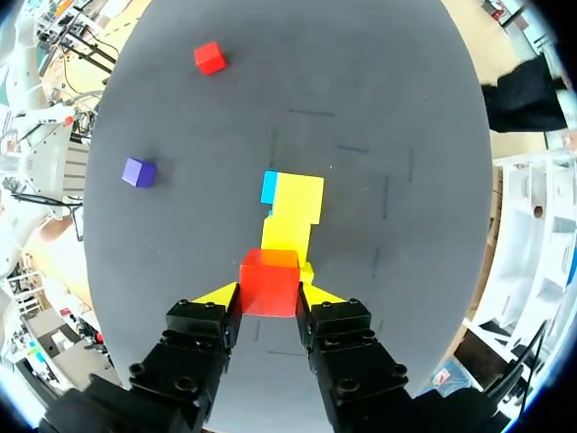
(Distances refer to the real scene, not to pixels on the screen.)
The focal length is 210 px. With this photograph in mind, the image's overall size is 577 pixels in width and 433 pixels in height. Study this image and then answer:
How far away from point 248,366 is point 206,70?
409 mm

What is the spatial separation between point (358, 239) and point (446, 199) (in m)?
0.14

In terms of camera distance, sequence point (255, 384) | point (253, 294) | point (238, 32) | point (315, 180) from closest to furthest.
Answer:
point (253, 294) < point (315, 180) < point (238, 32) < point (255, 384)

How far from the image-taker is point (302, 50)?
20.1 centimetres

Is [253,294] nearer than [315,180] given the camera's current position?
Yes

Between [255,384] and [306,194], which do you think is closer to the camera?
[306,194]

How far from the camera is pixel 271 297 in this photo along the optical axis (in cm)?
10.0

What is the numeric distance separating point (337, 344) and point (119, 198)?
0.32 m

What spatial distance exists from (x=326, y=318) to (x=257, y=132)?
20.1 centimetres

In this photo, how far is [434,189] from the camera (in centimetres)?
21.1

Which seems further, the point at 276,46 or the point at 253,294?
the point at 276,46

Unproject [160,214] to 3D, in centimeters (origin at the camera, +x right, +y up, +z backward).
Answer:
(-16.1, 0.2, -22.6)

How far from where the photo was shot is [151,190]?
0.22m

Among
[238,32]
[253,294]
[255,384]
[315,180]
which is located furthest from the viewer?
[255,384]

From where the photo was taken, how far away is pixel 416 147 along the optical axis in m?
0.21

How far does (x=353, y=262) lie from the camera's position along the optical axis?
22.3cm

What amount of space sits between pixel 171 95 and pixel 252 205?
0.19 m

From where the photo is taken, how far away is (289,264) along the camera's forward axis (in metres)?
0.10

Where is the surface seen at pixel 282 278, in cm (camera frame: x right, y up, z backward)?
(-0.3, -3.0, -9.9)

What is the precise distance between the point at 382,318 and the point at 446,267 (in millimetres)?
113

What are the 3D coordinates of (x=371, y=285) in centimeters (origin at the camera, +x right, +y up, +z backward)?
(9.9, -8.3, -22.5)

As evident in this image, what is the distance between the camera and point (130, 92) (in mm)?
212

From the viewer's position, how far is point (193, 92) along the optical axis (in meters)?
0.21
